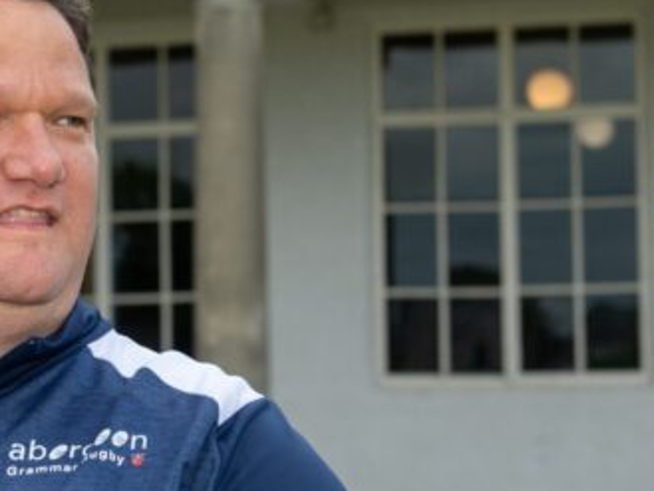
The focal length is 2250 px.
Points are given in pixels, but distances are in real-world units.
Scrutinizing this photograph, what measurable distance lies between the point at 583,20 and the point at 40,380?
1245 cm

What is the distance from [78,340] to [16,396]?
0.10m

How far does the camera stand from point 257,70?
12.9m

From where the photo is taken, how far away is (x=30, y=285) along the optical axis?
2.25 metres

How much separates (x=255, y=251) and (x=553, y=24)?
9.49 ft

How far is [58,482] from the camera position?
2.17 metres

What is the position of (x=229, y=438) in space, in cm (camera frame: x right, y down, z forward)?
(-10, 19, 221)

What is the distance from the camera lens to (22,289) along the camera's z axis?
7.37 ft

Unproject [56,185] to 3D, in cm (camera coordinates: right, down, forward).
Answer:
(-27, -6, 224)

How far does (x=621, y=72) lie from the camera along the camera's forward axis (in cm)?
1447

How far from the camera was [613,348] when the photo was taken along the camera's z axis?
14473 mm

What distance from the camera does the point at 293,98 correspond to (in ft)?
48.6

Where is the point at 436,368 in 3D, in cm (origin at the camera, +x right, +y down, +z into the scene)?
(71, 80, 1471)

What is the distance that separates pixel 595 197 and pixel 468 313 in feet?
3.60

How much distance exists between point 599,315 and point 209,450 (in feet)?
40.8

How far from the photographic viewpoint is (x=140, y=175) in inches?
589

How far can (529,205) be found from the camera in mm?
14509
